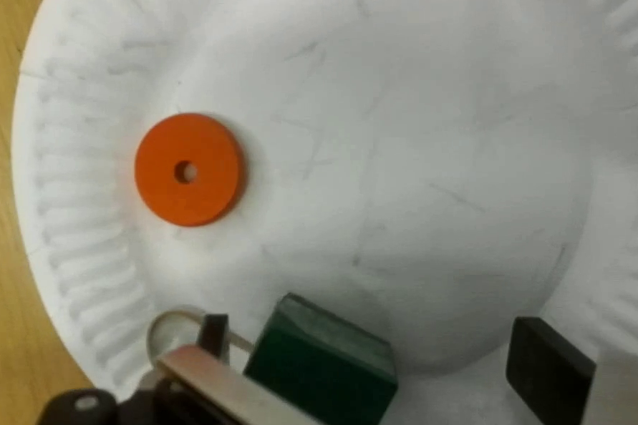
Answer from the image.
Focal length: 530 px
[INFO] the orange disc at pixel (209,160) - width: 4.0 centimeters
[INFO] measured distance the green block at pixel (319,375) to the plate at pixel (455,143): 8.8 centimeters
